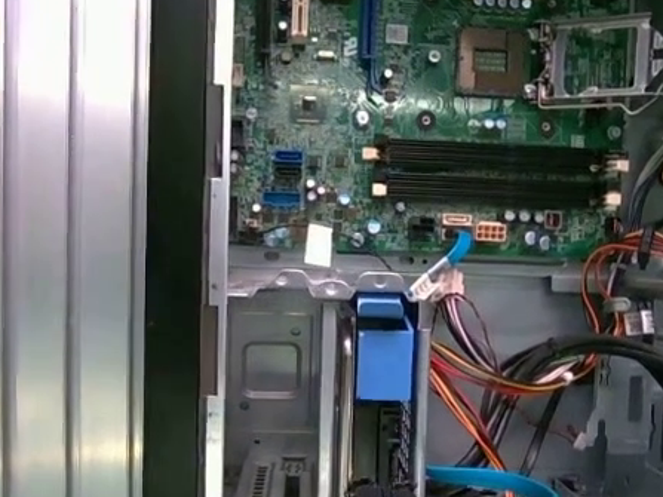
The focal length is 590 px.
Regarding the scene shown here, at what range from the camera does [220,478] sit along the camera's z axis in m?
0.20

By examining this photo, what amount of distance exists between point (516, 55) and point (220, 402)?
0.28 meters

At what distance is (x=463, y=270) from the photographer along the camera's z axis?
36.9cm

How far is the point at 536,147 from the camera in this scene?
35.7 centimetres

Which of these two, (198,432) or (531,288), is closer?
(198,432)

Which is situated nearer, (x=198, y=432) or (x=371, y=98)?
(x=198, y=432)

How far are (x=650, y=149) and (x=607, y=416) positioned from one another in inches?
6.90

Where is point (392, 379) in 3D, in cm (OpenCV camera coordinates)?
(2.3, 4.9, 21.8)

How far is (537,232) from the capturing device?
361 millimetres

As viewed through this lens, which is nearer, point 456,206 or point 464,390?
point 464,390

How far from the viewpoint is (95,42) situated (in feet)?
1.21

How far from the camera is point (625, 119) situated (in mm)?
376

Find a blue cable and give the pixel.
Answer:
[540, 494]

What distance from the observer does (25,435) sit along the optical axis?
362 millimetres

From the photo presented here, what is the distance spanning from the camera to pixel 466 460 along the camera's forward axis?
0.31 meters

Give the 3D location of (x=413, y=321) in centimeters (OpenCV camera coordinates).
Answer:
(3.2, 2.8, 22.7)

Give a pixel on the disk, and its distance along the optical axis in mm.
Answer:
[384,370], 218 mm

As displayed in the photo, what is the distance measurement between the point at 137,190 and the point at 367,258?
0.490ft
